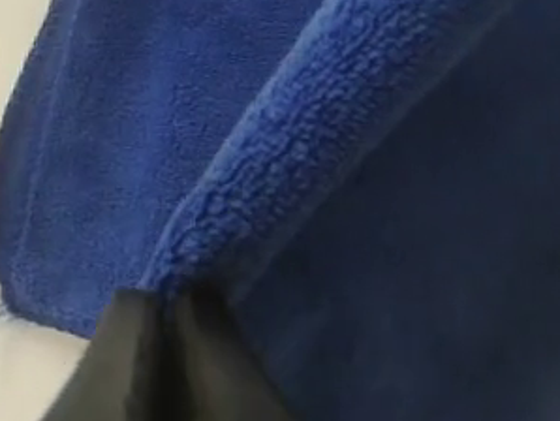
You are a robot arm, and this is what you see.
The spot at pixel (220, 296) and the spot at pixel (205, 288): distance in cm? 0.4cm.
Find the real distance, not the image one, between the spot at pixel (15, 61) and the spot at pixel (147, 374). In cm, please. 25.5cm.
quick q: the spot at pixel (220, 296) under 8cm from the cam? No.
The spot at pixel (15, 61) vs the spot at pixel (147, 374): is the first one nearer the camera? No.
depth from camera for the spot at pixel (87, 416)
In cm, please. 8.6cm.
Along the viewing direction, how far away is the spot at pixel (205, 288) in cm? 11.8cm.
